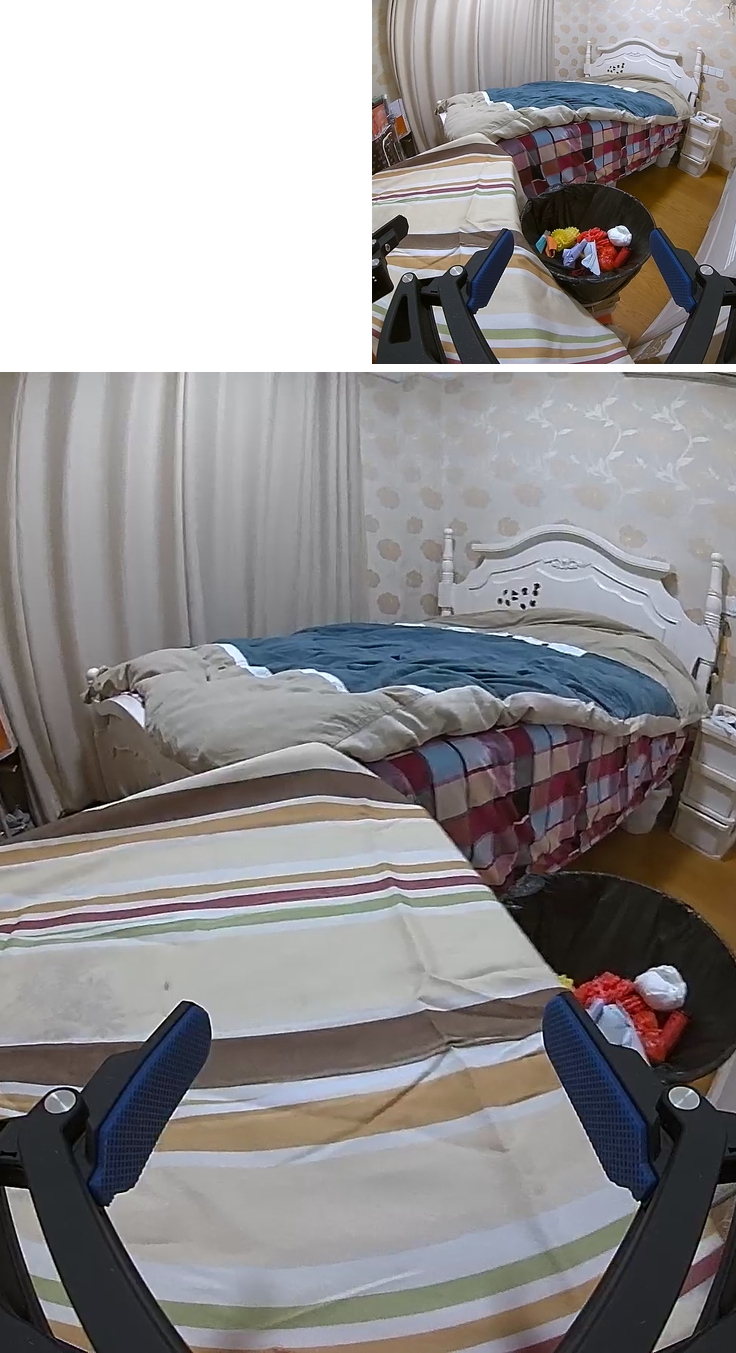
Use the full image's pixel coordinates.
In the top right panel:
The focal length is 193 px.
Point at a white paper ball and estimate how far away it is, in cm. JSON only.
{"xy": [619, 235], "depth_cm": 39.6}
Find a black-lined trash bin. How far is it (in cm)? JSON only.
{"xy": [551, 203], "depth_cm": 44.0}
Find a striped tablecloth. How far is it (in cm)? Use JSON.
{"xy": [442, 191], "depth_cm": 30.4}
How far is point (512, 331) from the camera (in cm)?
13.3
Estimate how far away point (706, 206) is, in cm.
125.7
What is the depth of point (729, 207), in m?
0.611
